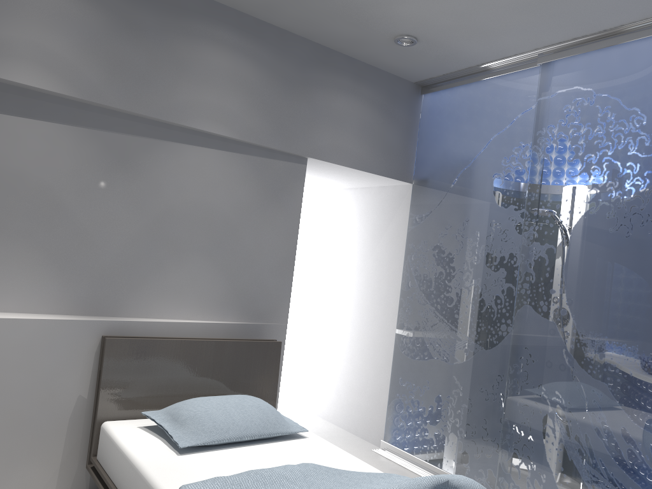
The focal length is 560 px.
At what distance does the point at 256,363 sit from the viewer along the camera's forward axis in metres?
3.31

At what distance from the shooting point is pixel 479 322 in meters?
3.60

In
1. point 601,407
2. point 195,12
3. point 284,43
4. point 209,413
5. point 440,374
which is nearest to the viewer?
point 209,413

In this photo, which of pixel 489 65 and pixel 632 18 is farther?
pixel 489 65

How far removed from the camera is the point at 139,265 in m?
3.12

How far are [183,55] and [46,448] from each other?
85.0 inches

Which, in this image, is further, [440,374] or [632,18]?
[440,374]

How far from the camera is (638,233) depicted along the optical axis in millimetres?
2835

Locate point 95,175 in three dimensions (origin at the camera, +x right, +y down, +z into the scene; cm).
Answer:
(-121, -36, 297)

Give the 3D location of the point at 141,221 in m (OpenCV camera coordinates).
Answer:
(-1.02, -0.13, 3.12)

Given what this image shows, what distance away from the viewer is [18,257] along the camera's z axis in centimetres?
278

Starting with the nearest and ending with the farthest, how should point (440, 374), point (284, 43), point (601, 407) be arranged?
1. point (601, 407)
2. point (284, 43)
3. point (440, 374)

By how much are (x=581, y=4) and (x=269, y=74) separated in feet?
5.79

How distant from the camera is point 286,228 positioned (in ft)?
12.0

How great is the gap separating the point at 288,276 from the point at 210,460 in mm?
1460

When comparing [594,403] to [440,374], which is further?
[440,374]

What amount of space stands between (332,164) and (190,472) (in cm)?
224

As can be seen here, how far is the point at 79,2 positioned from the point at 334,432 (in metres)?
3.43

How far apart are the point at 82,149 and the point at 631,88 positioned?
288 cm

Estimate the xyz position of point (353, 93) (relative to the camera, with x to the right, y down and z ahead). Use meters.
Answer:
(0.19, -1.04, 3.90)

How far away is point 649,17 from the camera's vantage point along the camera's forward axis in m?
2.85

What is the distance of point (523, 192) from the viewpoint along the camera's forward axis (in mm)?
3440

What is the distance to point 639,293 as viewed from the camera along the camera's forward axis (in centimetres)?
280
